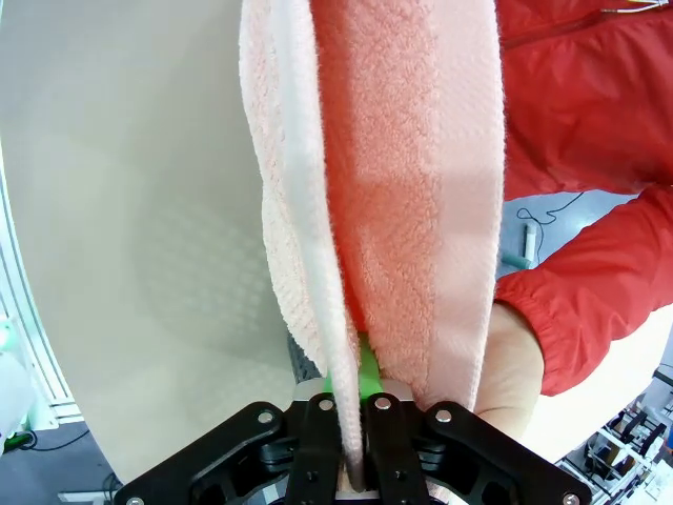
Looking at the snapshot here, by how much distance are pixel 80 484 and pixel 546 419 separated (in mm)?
2134

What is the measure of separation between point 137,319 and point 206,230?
0.15 m

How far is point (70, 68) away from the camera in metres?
0.34

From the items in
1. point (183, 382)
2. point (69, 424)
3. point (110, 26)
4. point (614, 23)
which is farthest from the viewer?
point (69, 424)

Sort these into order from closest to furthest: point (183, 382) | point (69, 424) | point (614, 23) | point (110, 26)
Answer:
point (614, 23), point (110, 26), point (183, 382), point (69, 424)

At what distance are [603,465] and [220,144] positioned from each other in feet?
15.03

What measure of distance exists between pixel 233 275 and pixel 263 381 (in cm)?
17.3

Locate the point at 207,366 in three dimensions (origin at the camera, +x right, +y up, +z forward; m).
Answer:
(-0.184, -0.151, 0.503)

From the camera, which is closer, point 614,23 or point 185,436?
point 614,23

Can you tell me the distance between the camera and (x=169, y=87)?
0.39 meters

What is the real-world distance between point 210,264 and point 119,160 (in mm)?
176

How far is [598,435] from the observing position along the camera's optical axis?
10.055ft

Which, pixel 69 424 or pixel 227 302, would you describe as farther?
pixel 69 424

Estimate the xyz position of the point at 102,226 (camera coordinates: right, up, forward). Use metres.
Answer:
(-0.289, 0.041, 0.405)

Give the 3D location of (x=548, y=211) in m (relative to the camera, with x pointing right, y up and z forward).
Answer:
(1.170, 0.267, 1.877)

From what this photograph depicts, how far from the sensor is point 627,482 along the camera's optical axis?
8.031 ft

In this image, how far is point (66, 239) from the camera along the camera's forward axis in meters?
0.39

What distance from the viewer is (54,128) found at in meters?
0.35

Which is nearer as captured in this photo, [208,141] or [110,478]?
[208,141]

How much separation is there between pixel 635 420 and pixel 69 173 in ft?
15.19

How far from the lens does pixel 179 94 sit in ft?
1.30

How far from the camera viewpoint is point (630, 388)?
1.11m

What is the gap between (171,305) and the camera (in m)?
0.46
